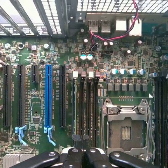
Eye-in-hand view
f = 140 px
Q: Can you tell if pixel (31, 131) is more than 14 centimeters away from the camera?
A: Yes.
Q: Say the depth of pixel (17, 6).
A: Approximately 12.5 centimeters.
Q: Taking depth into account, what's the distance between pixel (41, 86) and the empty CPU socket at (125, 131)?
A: Approximately 14.5 centimeters.
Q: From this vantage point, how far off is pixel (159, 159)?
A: Approximately 21.4 centimeters.
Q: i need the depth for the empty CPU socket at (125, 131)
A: Approximately 21.3 centimeters.
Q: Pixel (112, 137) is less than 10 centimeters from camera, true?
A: No.
